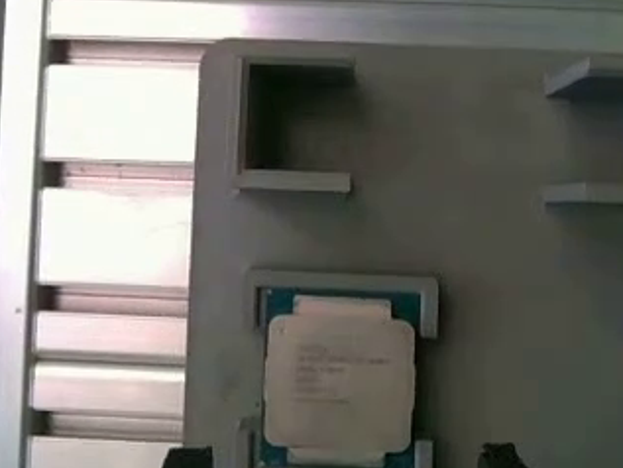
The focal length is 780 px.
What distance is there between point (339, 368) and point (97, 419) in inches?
3.29

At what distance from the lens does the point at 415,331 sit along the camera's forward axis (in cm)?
23.5

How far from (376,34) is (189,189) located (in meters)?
0.08

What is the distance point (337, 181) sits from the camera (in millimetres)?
204

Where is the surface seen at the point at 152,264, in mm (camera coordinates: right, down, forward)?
(-51, 10, 252)

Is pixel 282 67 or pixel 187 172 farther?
pixel 187 172

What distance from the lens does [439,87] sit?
0.24 metres

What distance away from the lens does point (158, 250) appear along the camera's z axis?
0.25m

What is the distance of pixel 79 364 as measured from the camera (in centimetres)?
25.4

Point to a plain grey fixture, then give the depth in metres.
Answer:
(557, 335), 0.244 metres

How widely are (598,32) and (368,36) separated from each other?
74 millimetres

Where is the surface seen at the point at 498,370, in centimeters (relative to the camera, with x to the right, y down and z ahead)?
(5.7, 4.2, 24.5)

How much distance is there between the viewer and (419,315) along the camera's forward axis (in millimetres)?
233

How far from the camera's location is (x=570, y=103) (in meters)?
0.24

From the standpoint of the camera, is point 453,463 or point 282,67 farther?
point 453,463

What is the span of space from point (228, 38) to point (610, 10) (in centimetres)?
12.3

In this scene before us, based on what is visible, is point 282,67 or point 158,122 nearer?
point 282,67

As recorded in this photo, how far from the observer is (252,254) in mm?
244
